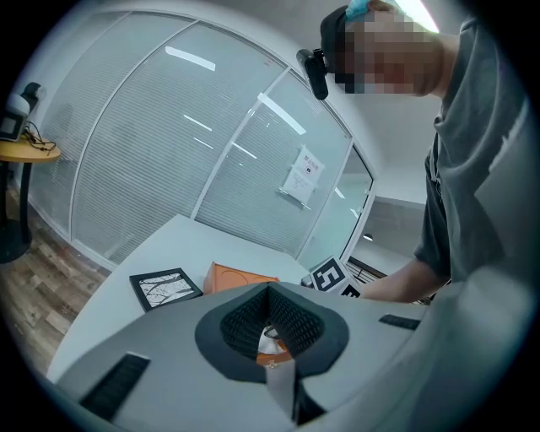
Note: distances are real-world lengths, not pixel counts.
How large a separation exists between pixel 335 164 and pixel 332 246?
1116mm

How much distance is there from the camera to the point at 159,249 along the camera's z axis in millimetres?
354

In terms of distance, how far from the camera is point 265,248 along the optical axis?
39.98 inches

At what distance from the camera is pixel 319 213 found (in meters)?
1.331

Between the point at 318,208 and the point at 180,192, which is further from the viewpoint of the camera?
the point at 318,208

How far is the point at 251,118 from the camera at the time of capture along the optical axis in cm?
83.4

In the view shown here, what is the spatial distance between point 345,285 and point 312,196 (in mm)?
1158

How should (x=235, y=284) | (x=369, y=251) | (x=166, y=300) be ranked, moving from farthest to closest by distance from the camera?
(x=369, y=251) > (x=235, y=284) > (x=166, y=300)

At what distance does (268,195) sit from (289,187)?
209mm

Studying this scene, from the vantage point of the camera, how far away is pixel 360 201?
175.3cm

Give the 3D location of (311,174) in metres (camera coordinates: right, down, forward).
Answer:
(0.395, -0.405, 1.166)

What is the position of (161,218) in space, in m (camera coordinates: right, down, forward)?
(-0.766, 0.015, 0.733)

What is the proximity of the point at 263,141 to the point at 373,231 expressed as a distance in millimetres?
6498

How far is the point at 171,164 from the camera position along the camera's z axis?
0.693m

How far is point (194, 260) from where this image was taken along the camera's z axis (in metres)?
0.421

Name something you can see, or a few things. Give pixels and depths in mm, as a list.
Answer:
- box (240, 276): 365 mm

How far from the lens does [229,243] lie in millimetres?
753
